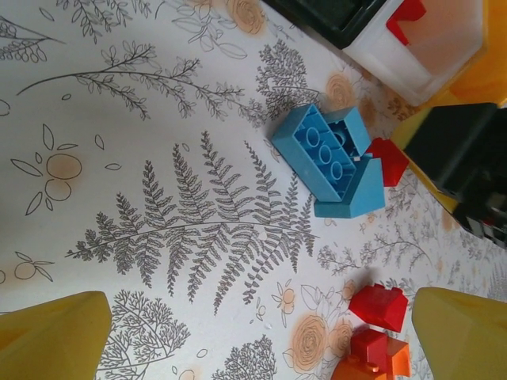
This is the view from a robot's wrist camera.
Scrolling through this picture from its upper end, which of the blue brick at (345, 123) or the red lego at (381, 306) do you come across first?
Answer:
the blue brick
Which side edge of the image, right or left, would the red lego at (381, 306) reach first if pushed sideways along the shortest route out?
Answer:
right
Calling sorted(objects, key=lambda o: o.y) on pixel coordinates with y pointing down, which is first, the red lego at (381, 306) or the blue brick at (345, 123)?
Answer:
the blue brick
From the camera's view, which side of the gripper is the blue brick at (345, 123) not on, left or right?
Answer:
left
Which way should the camera pan to bring the blue brick at (345, 123) to the middle of the frame: right or left?
Answer:
right
